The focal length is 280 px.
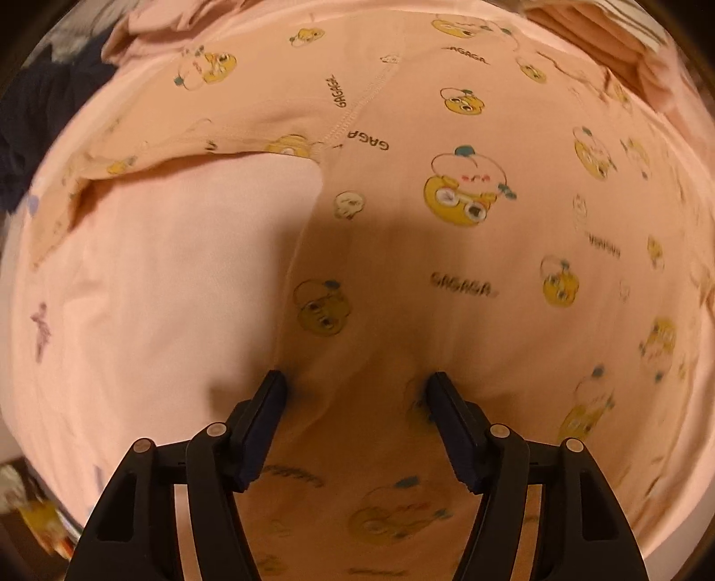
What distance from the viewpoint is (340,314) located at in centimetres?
13.7

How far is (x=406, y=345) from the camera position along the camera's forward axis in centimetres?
13.8

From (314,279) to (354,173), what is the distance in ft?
0.21

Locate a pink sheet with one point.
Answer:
(178,277)

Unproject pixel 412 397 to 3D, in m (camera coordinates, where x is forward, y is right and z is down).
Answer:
(0.137, 0.029, 0.047)

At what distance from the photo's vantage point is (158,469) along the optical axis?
5.6 centimetres

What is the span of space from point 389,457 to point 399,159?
167 mm

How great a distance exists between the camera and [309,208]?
0.459ft

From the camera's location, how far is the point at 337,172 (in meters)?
0.14

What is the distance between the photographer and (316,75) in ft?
0.44

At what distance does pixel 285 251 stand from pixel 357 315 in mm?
50

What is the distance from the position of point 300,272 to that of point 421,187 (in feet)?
0.27

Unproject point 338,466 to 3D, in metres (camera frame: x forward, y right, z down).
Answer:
(0.132, -0.010, 0.087)

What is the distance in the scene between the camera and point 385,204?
0.14 metres

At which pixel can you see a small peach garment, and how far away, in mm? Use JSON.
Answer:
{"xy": [447, 214], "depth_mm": 142}

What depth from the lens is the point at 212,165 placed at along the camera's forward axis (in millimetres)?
136
